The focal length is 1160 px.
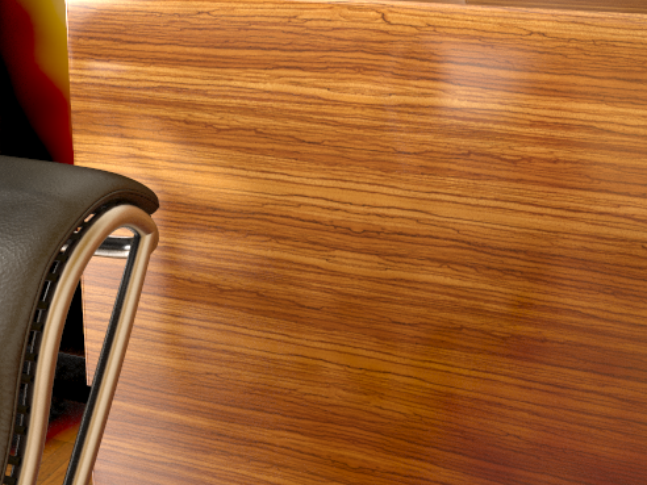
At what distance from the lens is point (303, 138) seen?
145cm

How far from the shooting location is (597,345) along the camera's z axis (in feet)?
4.59

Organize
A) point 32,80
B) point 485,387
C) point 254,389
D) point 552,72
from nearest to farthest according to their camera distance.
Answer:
point 552,72, point 485,387, point 254,389, point 32,80

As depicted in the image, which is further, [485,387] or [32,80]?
[32,80]

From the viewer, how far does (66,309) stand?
3.20 ft

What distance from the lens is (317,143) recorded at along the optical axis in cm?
144

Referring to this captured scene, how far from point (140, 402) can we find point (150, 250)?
2.04 feet

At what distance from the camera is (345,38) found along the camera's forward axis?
1381mm

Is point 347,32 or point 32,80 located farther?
point 32,80

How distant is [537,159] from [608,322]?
0.68ft

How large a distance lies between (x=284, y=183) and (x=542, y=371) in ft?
1.27

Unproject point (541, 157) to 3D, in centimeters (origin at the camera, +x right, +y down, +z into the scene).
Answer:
(25, -10, 135)

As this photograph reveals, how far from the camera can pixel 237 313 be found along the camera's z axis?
157 centimetres

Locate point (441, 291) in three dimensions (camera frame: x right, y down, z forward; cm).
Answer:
(14, 6, 145)

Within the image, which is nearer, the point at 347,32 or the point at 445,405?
the point at 347,32

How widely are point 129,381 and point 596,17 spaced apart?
0.83m

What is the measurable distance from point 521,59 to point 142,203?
1.57ft

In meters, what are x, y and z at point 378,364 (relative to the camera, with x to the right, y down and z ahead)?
(0.07, 0.16, 1.52)

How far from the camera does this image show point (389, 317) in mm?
1487

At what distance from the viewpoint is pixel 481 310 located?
56.7 inches

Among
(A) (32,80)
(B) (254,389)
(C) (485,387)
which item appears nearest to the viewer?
(C) (485,387)

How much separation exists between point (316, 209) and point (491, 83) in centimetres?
28

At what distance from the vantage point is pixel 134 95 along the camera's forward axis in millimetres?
1511
